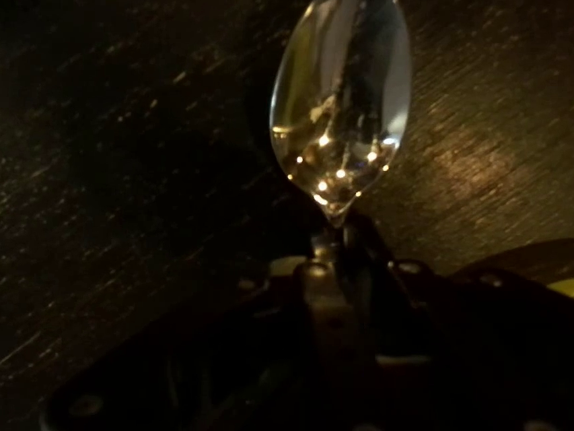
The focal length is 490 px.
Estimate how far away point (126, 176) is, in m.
0.165
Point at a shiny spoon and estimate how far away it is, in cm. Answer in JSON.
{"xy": [342, 97], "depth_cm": 14.9}
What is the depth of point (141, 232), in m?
0.171
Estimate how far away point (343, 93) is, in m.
0.149
